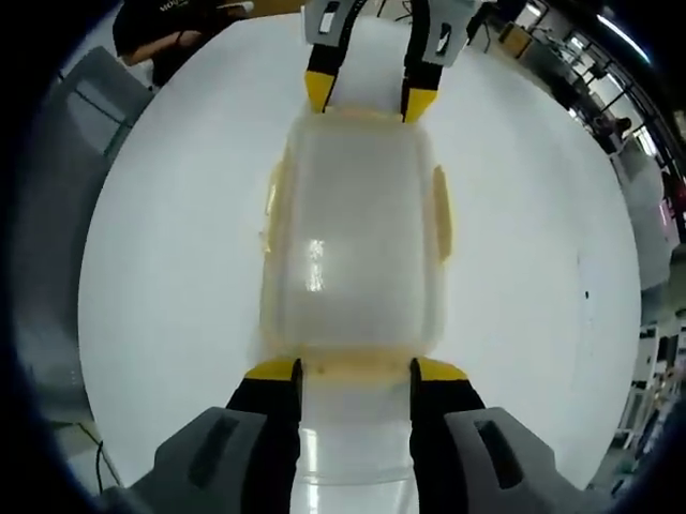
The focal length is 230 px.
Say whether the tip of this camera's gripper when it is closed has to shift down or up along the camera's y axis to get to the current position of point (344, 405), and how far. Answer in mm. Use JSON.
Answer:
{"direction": "down", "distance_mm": 34}

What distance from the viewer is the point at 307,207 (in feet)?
0.445

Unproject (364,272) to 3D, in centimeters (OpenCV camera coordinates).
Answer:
(0.8, 0.7, 13.4)

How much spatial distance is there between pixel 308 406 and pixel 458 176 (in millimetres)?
203

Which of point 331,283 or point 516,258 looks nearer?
point 331,283

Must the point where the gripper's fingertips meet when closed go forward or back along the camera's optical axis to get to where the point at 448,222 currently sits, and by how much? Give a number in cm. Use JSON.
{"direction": "forward", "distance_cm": 2.2}

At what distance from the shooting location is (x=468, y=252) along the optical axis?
152 millimetres

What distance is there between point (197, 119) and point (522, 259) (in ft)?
1.077

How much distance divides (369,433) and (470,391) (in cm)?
8.6

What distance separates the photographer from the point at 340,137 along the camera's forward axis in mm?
152

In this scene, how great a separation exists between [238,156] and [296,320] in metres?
0.128

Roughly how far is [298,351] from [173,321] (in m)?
0.093

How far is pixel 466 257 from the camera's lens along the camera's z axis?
150 millimetres

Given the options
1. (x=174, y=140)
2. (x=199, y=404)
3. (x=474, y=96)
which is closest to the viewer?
(x=199, y=404)

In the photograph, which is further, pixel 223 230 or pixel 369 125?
pixel 369 125

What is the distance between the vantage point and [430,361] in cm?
9.8

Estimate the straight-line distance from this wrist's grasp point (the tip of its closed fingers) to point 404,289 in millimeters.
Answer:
44

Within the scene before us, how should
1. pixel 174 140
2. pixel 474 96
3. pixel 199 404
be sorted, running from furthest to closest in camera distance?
1. pixel 474 96
2. pixel 174 140
3. pixel 199 404

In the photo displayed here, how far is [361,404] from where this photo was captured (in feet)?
0.399

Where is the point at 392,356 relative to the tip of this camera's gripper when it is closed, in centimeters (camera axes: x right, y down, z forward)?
(1.4, 0.3, 0.1)

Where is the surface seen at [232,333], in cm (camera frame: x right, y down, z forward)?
(-7.4, 4.5, 12.1)

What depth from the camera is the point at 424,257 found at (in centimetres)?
14.1

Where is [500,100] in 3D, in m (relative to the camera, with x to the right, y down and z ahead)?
(0.217, -0.236, 0.216)

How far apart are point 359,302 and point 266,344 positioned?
0.203 ft

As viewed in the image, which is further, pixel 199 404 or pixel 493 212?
pixel 493 212

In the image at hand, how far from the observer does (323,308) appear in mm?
129

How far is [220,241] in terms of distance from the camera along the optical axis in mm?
132
